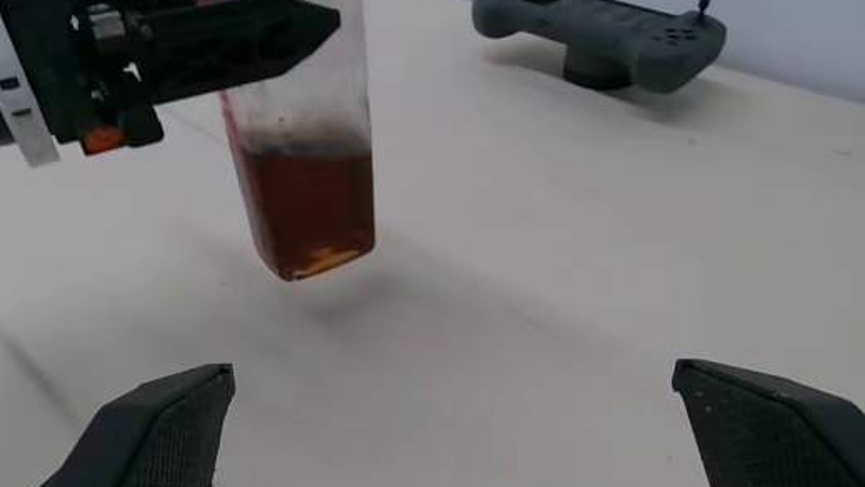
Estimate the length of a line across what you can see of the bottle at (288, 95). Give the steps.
Actual span: about 6.1 cm
Edge pixels: (224, 106), (365, 83)
Apparent span = sqrt((365 - 224)^2 + (106 - 83)^2) = 143 px
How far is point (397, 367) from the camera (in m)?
0.312
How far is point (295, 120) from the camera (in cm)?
27.8
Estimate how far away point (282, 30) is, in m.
0.238
